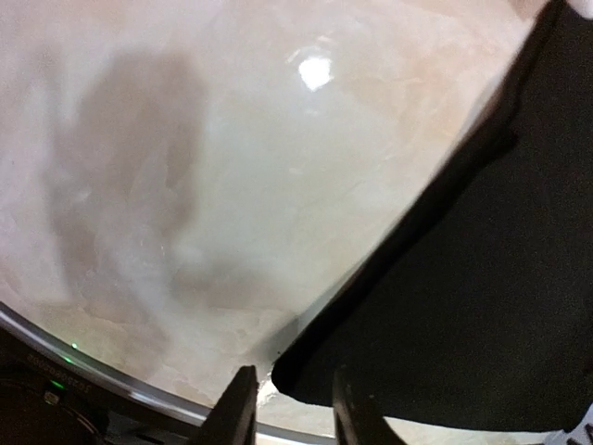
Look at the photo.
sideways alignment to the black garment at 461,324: 8.7 centimetres right
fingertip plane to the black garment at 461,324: 4.4 centimetres
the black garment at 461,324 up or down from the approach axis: down
